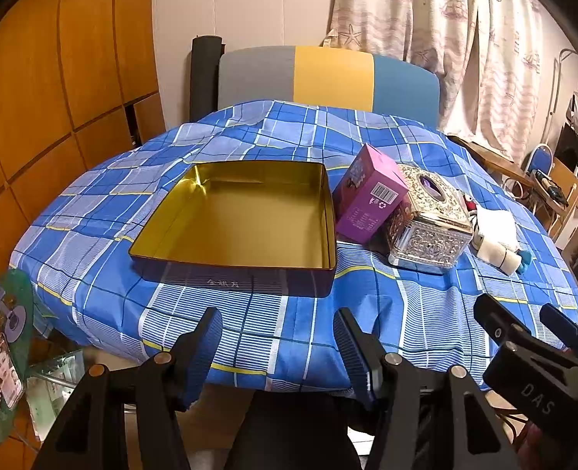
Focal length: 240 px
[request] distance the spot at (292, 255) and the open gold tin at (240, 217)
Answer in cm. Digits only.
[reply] 12.7
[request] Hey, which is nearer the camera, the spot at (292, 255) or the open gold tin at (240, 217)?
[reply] spot at (292, 255)
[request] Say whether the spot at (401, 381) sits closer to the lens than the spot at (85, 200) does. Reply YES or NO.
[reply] YES
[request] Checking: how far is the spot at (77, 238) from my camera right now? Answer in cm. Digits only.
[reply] 36.1
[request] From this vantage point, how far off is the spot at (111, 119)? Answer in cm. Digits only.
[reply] 82.7
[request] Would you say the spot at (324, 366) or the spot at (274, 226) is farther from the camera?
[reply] spot at (274, 226)
